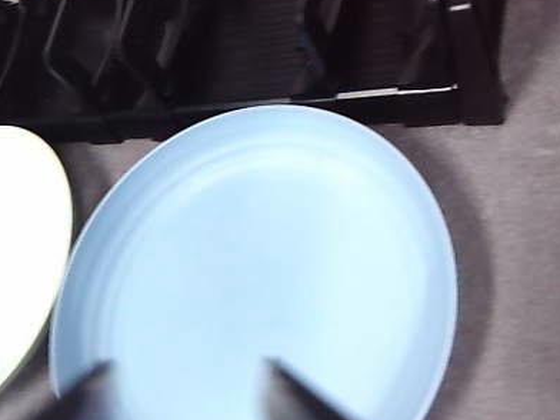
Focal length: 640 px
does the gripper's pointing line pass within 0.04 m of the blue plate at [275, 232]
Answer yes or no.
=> No
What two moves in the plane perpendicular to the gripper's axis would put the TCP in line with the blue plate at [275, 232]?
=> Right 43 mm; down 36 mm
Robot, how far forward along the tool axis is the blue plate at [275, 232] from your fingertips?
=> 189 mm
